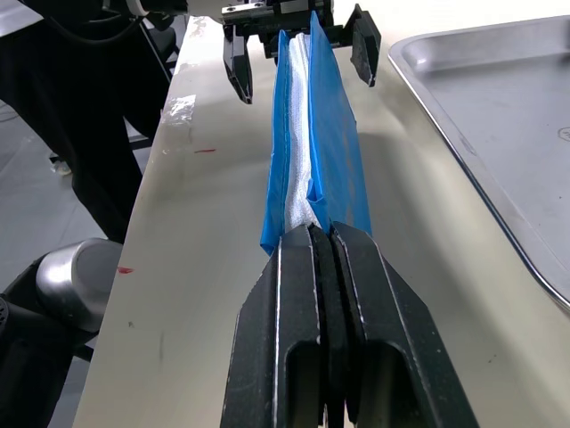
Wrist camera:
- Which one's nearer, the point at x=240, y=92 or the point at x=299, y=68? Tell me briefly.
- The point at x=299, y=68 is nearer the lens.
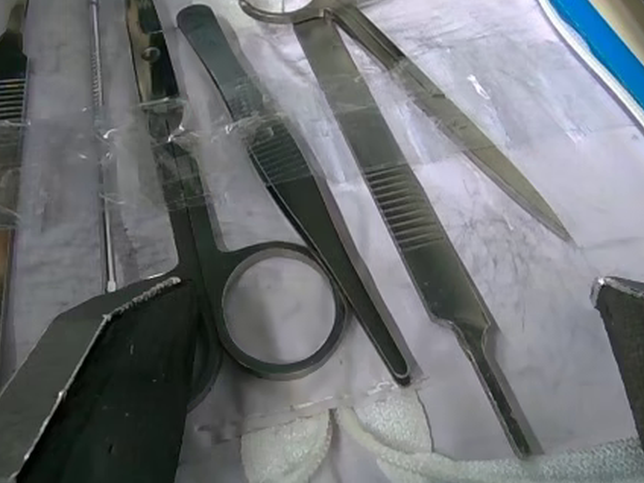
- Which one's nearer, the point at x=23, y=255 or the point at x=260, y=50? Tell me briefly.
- The point at x=23, y=255 is nearer the lens.
